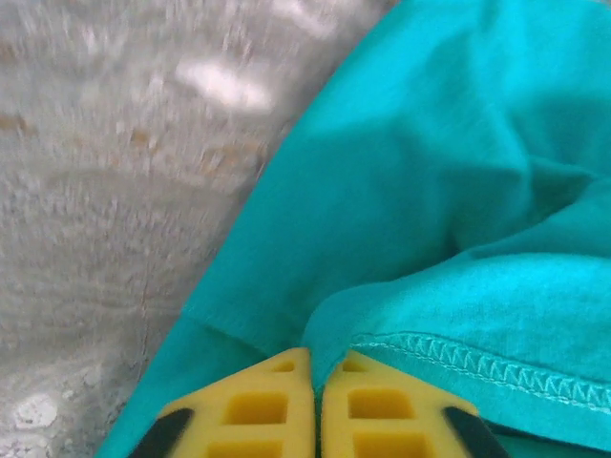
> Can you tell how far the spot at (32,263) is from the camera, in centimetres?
10.6cm
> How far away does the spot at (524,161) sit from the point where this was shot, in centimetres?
14.4cm
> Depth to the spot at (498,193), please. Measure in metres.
0.140m
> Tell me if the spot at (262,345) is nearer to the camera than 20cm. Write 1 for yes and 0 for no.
1
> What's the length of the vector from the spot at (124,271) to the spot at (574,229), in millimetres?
150mm
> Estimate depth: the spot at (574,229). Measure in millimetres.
129mm
